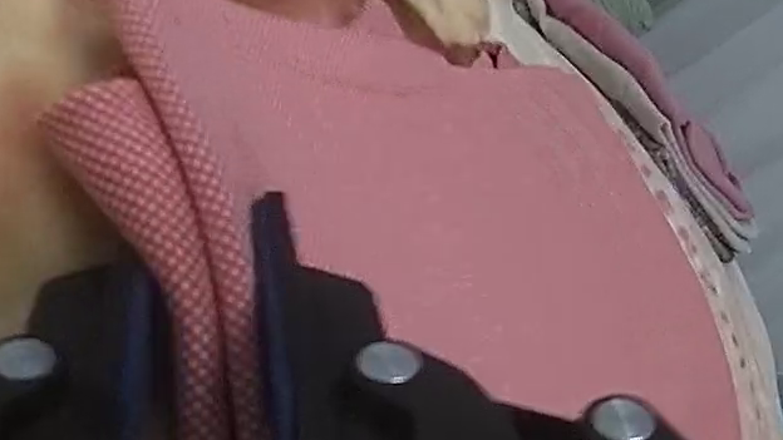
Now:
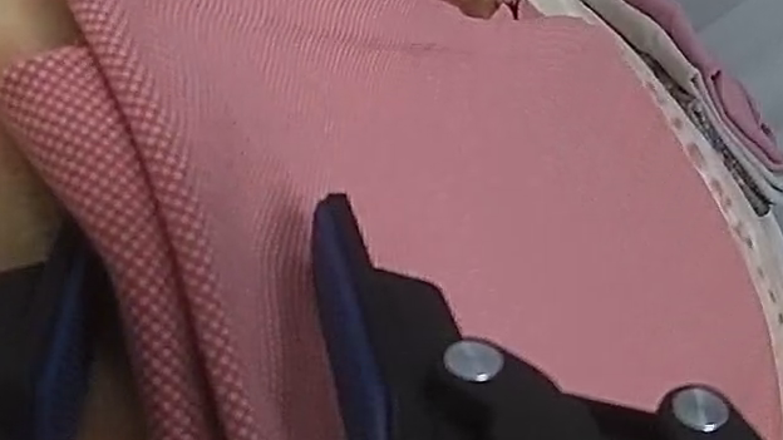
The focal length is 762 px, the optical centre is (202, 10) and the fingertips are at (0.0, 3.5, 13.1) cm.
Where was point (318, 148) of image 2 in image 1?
[312, 188]
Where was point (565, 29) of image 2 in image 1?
[542, 78]
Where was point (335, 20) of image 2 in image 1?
[333, 65]
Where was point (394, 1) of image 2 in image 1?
[385, 48]
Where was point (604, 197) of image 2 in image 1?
[574, 241]
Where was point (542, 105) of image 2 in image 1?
[518, 151]
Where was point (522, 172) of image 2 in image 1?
[497, 215]
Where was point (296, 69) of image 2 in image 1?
[303, 111]
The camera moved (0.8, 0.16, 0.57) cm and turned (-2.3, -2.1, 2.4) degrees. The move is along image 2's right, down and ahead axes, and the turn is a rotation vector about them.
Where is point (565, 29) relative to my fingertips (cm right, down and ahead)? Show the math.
In image 1: (542, 78)
Lens distortion: too large to triangulate
Depth by eye: about 31.5 cm
Right of the camera: about 16.3 cm
Down from the camera: about 0.9 cm
From the fingertips = (right, down, depth) - fingertips = (16.3, 0.9, 31.5) - (0.0, 3.5, 13.1) = (16.3, -2.6, 18.4) cm
Between the fingers? no
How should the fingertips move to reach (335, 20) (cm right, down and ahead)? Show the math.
In image 1: (333, 65)
Lens distortion: small
Corrected for the turn = (333, 65) rotated by (2.3, 2.1, -2.4) degrees = (363, 28)
Parallax in x = 363 - 335 = 28 px
Pixels from centre = 363 - 202 = 161 px
Depth = (focal length * move right - pixels from centre * move ahead) / parallax = (762 * 0.8 - 161 * 0.57) / 28 = (609.6 - 91.77) / 28 = 517.83 / 28 = 18.5 cm
Right of the camera = (x - centre x) * depth / focal length = (335 - 202) * 18.5 / 762 = 3.2 cm
Down from the camera = (y - centre y) * depth / focal length = (20 - 10) * 18.5 / 762 = 0.2 cm
From the fingertips = (right, down, depth) - fingertips = (3.2, 0.2, 18.5) - (0.0, 3.5, 13.1) = (3.2, -3.3, 5.4) cm
Between the fingers? no
